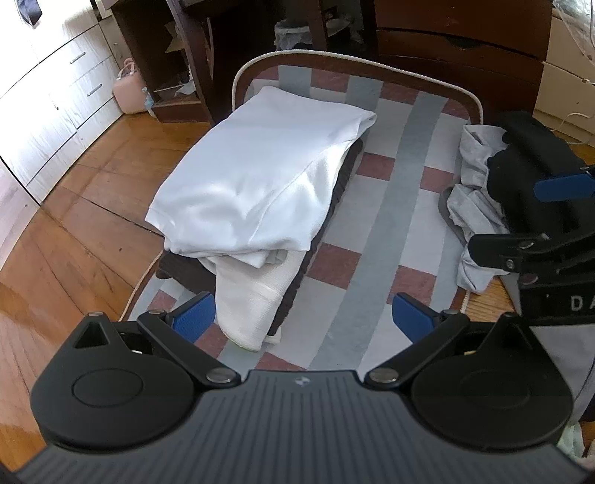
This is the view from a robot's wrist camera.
pixel (252, 341) to pixel (338, 133) straight line (millimetres):
294
depth reading for pixel (338, 133) (millimetres):
364
pixel (77, 214) depth value (millimetres):
749
estimated depth of pixel (252, 341) (millimetres):
315
